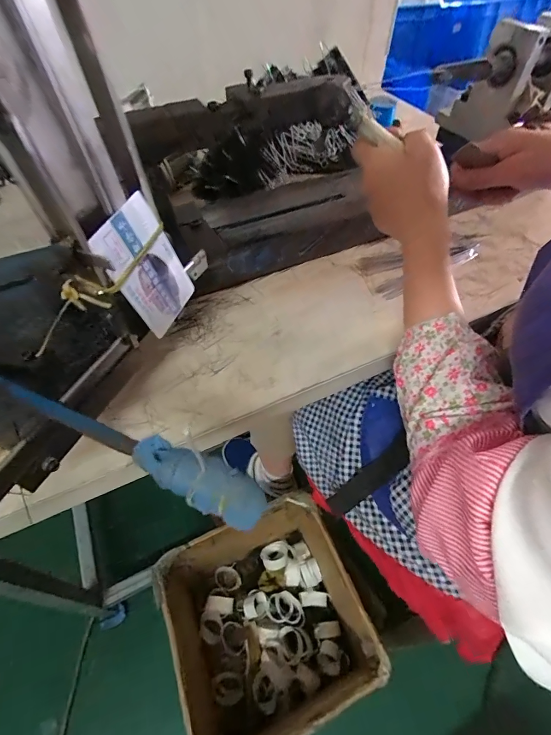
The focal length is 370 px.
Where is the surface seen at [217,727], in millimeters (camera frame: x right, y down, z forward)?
(-99, 616, 630)

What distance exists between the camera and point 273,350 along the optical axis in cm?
36.7

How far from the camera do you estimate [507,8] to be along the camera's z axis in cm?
118.6

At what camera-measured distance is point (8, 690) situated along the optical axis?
2.203ft

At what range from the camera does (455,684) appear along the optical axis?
2.369 ft

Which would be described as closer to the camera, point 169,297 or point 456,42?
point 169,297

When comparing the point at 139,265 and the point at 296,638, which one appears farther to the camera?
the point at 296,638

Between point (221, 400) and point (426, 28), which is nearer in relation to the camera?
point (221, 400)

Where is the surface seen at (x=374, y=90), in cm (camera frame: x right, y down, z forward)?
(20.8, -58.1, 77.3)

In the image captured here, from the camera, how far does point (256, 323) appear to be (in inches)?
15.30

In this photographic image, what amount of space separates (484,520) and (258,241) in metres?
0.332

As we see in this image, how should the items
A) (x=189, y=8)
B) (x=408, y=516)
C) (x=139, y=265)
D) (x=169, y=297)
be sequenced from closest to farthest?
(x=139, y=265)
(x=169, y=297)
(x=408, y=516)
(x=189, y=8)

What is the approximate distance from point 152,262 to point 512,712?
0.979m

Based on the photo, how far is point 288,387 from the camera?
339 mm

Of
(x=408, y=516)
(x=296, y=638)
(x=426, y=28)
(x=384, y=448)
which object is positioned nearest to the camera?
(x=408, y=516)

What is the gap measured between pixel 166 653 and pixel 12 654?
28.4 centimetres

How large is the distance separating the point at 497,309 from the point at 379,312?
13.1 centimetres

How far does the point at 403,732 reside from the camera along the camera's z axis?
27.06 inches

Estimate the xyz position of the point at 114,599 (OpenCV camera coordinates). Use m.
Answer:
(-0.319, 0.459, 0.728)

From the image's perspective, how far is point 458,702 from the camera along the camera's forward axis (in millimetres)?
706

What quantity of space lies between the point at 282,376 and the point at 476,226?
363 millimetres

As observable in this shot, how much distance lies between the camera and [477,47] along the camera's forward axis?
1.232m

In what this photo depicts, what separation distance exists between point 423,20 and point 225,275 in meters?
1.431
